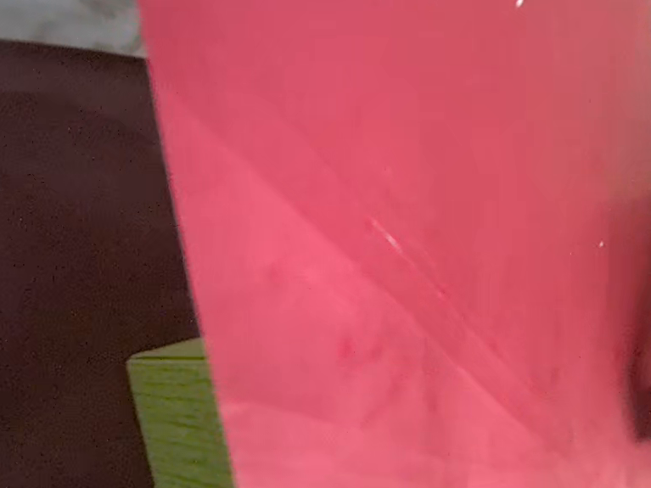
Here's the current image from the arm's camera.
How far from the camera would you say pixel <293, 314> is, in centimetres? ~6.2 cm
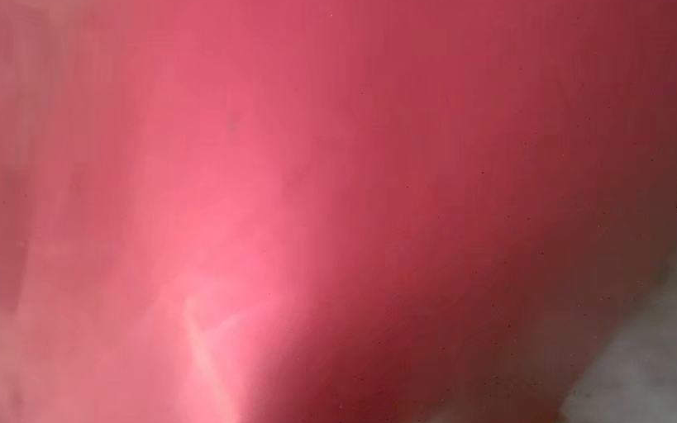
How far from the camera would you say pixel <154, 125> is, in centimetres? ~5.4 cm
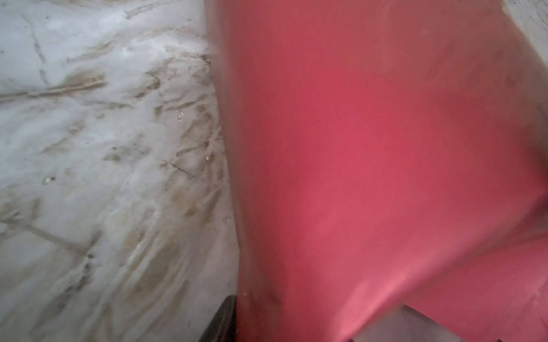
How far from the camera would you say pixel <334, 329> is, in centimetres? ~6.8 cm
